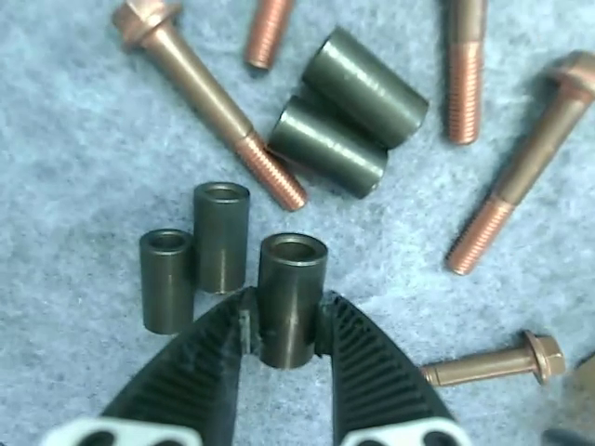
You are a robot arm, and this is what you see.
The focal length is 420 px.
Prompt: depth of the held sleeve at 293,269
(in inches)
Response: 4.3 inches

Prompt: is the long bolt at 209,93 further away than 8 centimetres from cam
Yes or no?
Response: Yes

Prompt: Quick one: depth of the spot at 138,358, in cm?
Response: 17.4 centimetres

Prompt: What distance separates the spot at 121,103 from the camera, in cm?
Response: 13.1 centimetres

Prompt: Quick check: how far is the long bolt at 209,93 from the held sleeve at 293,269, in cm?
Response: 5.6 centimetres

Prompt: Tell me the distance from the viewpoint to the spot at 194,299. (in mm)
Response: 160 millimetres

